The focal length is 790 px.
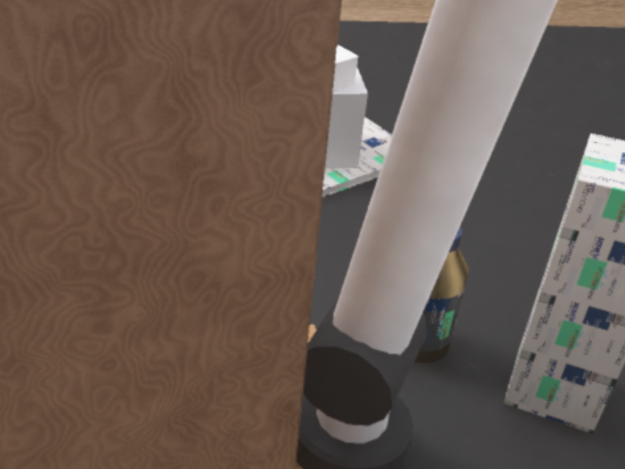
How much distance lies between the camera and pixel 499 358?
71.5 cm

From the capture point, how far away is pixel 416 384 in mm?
681

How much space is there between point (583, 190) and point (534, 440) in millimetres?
218

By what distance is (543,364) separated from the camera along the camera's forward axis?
634mm

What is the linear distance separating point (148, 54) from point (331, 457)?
0.413 metres

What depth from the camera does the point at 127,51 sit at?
0.706 ft

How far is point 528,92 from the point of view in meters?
1.148

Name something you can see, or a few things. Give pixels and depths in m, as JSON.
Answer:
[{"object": "box", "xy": [601, 277], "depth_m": 0.574}]

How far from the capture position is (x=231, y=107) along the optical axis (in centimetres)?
24.1

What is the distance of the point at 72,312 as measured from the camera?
25.9 cm

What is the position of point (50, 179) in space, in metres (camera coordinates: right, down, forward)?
(-0.078, -0.016, 0.227)

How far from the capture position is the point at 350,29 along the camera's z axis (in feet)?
4.245

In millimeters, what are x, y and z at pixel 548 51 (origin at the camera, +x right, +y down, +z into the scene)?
(363, -284, 1268)
